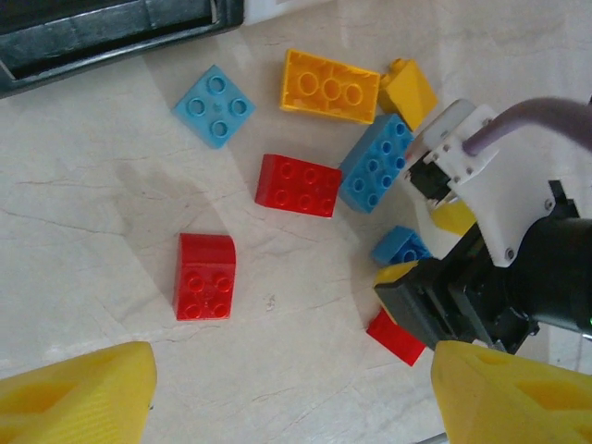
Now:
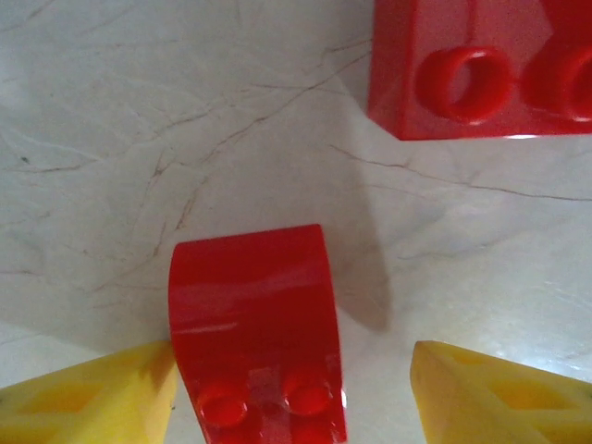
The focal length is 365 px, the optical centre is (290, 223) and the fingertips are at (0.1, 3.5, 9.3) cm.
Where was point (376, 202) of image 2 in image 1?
[253, 230]
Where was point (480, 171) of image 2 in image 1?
[285, 225]
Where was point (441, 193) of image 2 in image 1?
[273, 231]
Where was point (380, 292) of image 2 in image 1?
[250, 265]
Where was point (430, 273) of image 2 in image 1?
[268, 260]
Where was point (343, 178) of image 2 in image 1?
[244, 220]
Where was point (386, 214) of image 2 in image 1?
[256, 235]
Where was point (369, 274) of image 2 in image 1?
[247, 257]
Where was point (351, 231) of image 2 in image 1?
[243, 239]
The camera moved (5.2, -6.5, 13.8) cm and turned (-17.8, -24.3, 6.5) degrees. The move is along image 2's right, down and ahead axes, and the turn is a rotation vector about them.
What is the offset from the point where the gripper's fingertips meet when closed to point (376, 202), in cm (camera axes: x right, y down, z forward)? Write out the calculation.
Match in image 1: (253, 230)
Lens distortion: small
With the camera's turn undone = (253, 230) rotated by (17.8, 24.3, -6.5) degrees = (409, 104)
Disparity in y = 104 - 202 = -98 px
Pixels from centre = 104 - 223 = -119 px
Depth = (focal length * move down - pixels from centre * move ahead) / disparity = (365 * (-6.5) - (-119) * 13.8) / (-98) = (-2372.5 - (-1642.2)) / (-98) = -730.3 / (-98) = 7.5 cm
Right of the camera = (x - centre x) * depth / focal length = (376 - 290) * 7.5 / 365 = 1.8 cm
Down from the camera = (y - centre y) * depth / focal length = (202 - 223) * 7.5 / 365 = -0.4 cm
From the fingertips = (right, down, depth) - fingertips = (1.8, -0.4, 7.5) - (0.1, 3.5, 9.3) = (1.7, -3.9, -1.8) cm
Is that point where the fingertips would close? no
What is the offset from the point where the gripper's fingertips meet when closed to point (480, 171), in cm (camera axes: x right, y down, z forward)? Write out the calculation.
Match in image 1: (285, 225)
Lens distortion: small
With the camera's turn undone = (285, 225) rotated by (17.8, 24.3, -6.5) degrees = (447, 92)
Disparity in y = 92 - 171 = -79 px
Pixels from centre = 92 - 223 = -131 px
Depth = (focal length * move down - pixels from centre * move ahead) / disparity = (365 * (-6.5) - (-131) * 13.8) / (-79) = (-2372.5 - (-1807.8)) / (-79) = -564.7 / (-79) = 7.1 cm
Right of the camera = (x - centre x) * depth / focal length = (480 - 290) * 7.1 / 365 = 3.7 cm
Down from the camera = (y - centre y) * depth / focal length = (171 - 223) * 7.1 / 365 = -1.0 cm
From the fingertips = (right, down, depth) - fingertips = (3.7, -1.0, 7.1) - (0.1, 3.5, 9.3) = (3.6, -4.5, -2.2) cm
Is that point where the fingertips would close? no
